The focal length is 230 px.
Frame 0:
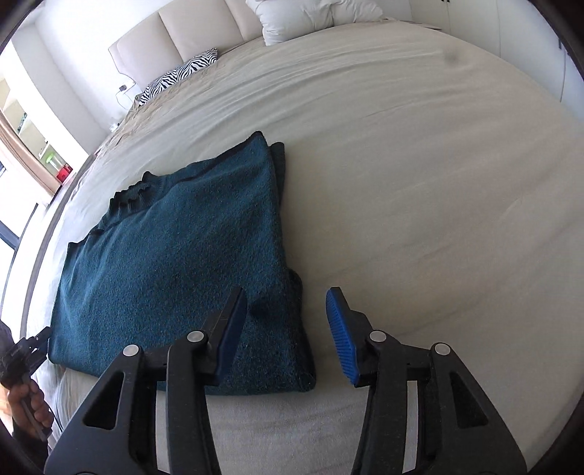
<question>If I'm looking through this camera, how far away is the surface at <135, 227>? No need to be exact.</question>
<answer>roughly 24 centimetres</answer>
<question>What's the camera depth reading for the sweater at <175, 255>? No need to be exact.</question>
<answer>roughly 19 centimetres</answer>
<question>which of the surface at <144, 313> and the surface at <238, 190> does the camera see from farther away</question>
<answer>the surface at <238, 190></answer>
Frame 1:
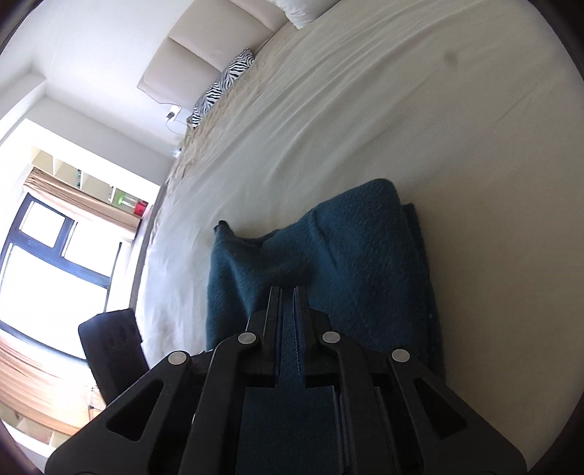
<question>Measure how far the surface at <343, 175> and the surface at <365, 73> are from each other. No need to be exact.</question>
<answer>roughly 13 centimetres</answer>
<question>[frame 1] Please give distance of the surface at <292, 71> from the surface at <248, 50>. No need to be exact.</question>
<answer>roughly 91 centimetres</answer>
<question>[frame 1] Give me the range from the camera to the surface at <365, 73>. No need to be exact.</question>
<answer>roughly 18 centimetres</answer>
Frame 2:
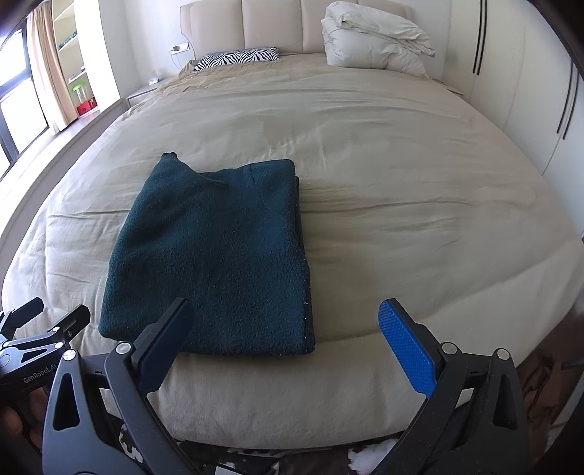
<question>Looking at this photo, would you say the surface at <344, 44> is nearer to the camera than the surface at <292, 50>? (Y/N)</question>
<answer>Y</answer>
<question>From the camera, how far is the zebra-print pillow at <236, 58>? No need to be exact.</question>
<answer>roughly 113 centimetres</answer>
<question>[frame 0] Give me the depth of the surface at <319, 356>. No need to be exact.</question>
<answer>roughly 13 centimetres</answer>
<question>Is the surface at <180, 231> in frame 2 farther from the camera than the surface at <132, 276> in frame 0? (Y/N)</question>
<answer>Y</answer>
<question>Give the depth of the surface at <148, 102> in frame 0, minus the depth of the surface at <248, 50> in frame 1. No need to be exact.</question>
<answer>15 centimetres</answer>
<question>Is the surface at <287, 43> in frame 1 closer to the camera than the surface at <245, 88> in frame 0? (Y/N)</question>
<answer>N</answer>
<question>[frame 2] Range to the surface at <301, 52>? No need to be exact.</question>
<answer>roughly 127 centimetres</answer>
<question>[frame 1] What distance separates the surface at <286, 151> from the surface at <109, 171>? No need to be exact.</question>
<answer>roughly 206 centimetres</answer>
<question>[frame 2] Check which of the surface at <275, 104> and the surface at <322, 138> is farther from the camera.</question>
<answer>the surface at <275, 104></answer>
